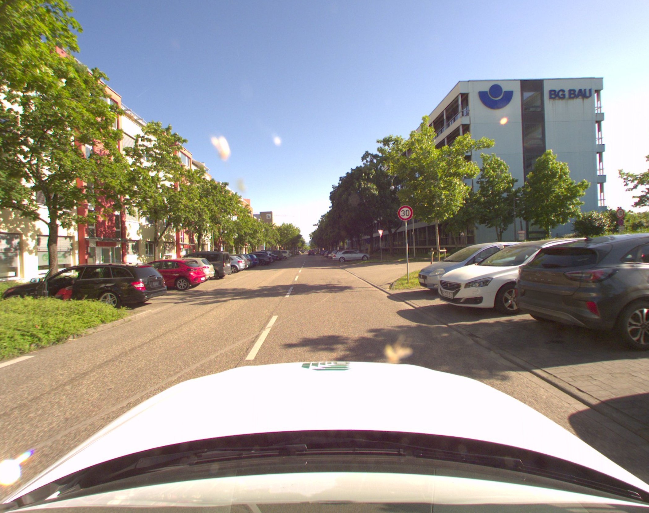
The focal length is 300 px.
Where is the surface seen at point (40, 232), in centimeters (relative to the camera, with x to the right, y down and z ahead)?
(-1816, -155, 1884)

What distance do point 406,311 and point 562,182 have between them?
1132 inches

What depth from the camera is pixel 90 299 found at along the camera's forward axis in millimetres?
7419

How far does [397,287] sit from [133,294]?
887cm

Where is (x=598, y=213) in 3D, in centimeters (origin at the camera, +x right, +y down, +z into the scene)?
(3134, -494, 3428)

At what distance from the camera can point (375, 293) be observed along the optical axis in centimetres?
1071

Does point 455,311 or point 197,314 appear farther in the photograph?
point 197,314

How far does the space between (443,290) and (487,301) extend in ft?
3.45

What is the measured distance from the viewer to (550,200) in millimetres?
28187

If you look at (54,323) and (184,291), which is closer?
(54,323)

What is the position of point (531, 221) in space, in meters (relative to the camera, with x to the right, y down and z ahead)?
(23.71, -3.97, 34.22)

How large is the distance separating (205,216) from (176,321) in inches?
1007

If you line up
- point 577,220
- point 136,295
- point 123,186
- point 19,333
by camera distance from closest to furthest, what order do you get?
point 19,333, point 136,295, point 123,186, point 577,220

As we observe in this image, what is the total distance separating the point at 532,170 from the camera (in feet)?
93.4

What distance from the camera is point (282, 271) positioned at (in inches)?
919

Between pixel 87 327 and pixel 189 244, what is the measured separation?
3452 centimetres

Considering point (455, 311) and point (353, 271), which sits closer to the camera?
point (455, 311)

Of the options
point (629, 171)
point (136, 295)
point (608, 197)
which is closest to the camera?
point (136, 295)

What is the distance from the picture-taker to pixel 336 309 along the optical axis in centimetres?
787

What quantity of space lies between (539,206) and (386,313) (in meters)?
28.9

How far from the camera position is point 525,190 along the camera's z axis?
2793 cm

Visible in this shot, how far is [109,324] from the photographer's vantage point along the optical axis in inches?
282

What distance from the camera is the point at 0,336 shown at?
5.27 m
